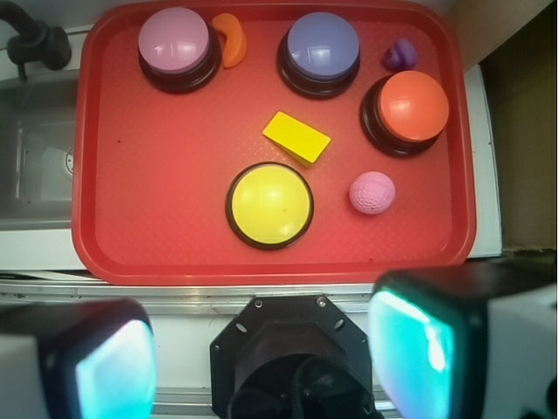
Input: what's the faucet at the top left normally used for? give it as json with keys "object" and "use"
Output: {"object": "faucet", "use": "running water into a sink"}
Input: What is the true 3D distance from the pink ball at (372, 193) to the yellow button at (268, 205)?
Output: 3.6 inches.
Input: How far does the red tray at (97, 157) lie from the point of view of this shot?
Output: 11.7 inches.
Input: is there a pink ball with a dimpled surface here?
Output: yes, there's a dimpled pink ball.
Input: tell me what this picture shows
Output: a top-down view of a red tray next to a sink, holding several colorful dome buttons, a pink ball, a yellow block and a couple of small toy-like items, with a robot gripper at the bottom.
